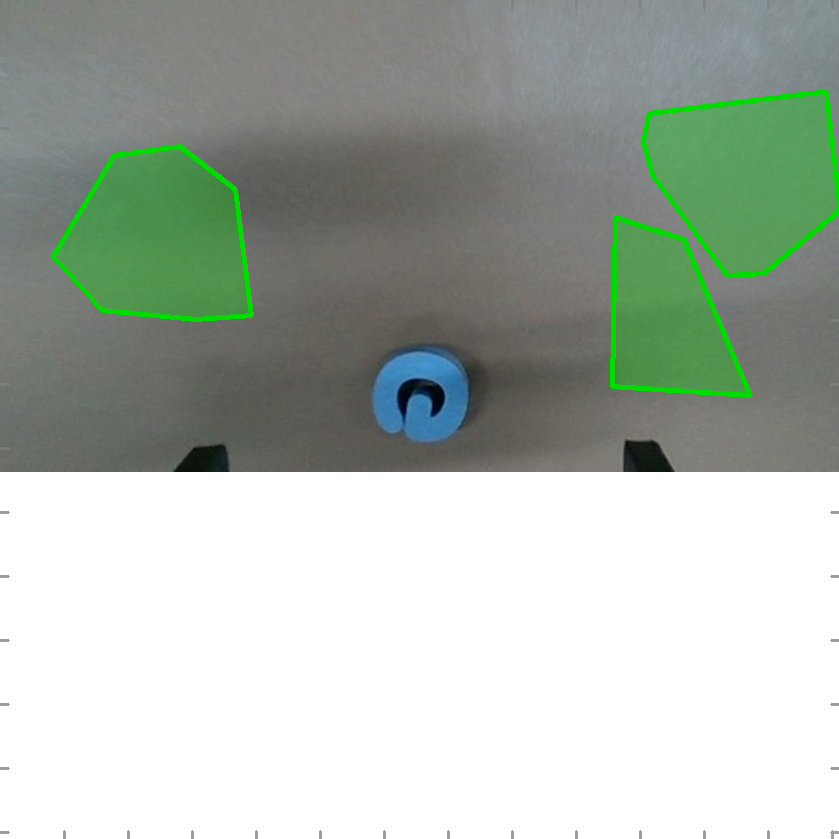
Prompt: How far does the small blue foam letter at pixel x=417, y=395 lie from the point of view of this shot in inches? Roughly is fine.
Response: 8

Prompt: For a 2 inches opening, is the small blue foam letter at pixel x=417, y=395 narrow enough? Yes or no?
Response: yes

